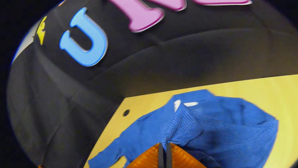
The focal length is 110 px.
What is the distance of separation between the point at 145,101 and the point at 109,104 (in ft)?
1.119

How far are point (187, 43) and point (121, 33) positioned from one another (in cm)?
25.8

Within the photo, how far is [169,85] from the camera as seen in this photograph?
0.502 meters

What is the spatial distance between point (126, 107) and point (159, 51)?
42.8 centimetres

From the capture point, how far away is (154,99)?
1.758 ft

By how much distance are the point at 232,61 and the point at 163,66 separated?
284mm

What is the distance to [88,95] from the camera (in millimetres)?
644

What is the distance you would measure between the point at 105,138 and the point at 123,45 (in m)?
0.541

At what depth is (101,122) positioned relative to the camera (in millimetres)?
736

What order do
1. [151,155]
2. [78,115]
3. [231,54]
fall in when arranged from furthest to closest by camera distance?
1. [78,115]
2. [231,54]
3. [151,155]

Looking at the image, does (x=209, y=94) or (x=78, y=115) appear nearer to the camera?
(x=209, y=94)

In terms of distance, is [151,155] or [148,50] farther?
[148,50]

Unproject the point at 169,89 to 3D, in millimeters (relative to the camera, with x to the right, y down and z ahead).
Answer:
(104, 31, 520)

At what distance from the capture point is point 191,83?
446mm

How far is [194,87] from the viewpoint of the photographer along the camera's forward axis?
1.480 ft

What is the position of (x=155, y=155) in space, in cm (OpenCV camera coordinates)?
(0.5, 8.6, 9.1)

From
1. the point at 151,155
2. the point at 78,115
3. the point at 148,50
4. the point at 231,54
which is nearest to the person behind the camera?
the point at 151,155

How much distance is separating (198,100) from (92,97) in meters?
0.663

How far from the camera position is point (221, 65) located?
0.330 m

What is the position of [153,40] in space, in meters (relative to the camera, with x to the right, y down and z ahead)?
(0.013, -0.186, 0.373)

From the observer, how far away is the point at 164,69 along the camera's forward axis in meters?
0.449

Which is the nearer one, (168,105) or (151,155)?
(151,155)

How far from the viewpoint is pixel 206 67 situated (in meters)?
0.365
